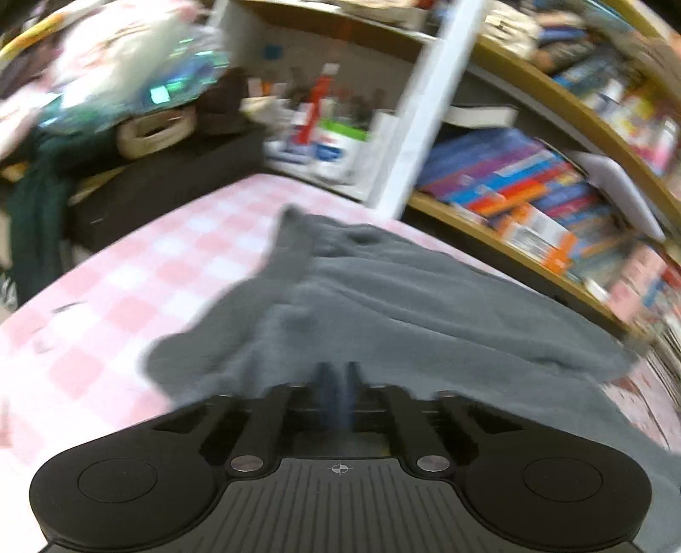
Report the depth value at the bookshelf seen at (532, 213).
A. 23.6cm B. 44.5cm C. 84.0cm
B. 44.5cm
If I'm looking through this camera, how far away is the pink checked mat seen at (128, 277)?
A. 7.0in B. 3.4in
A. 7.0in
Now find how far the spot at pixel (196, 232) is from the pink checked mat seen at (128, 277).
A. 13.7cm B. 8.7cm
B. 8.7cm
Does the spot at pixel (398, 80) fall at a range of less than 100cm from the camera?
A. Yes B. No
A. Yes
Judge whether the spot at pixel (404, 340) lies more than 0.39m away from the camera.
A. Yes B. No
B. No
